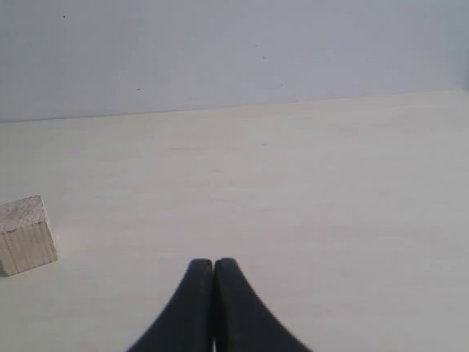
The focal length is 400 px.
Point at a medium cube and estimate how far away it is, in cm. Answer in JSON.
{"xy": [23, 233], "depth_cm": 37.0}
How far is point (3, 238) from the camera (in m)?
0.365
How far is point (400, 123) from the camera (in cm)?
60.9
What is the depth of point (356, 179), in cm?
48.7
